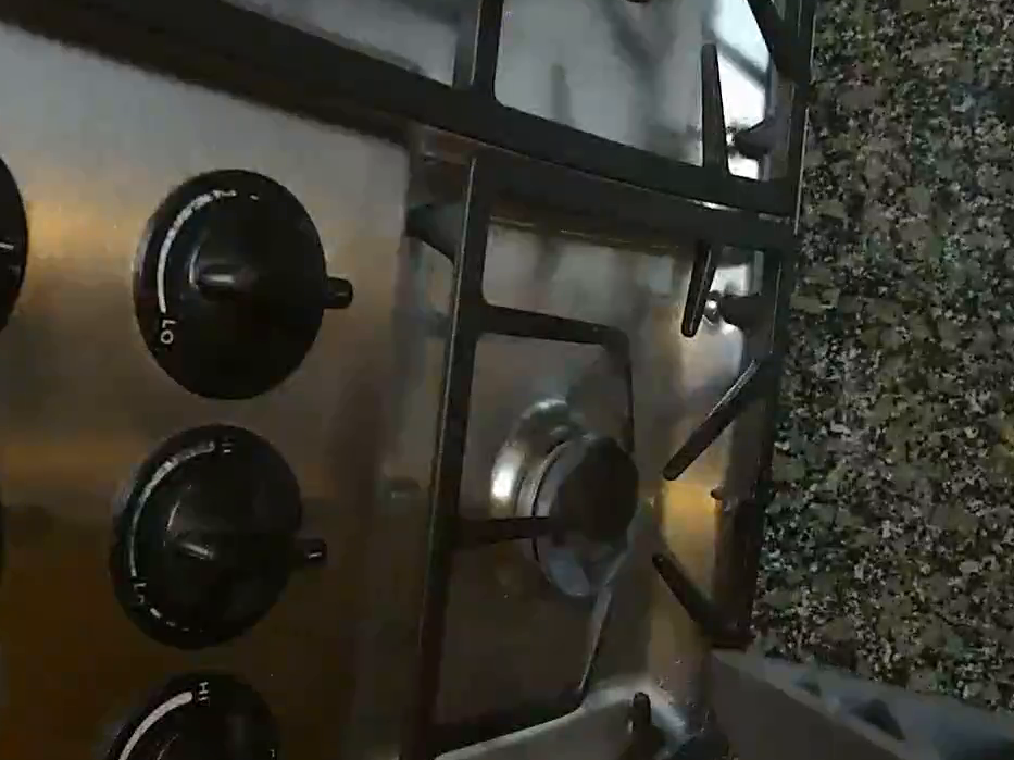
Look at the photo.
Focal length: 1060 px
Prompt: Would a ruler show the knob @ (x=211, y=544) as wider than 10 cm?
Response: No

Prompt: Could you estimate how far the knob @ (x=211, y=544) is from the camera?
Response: 30.8 cm.

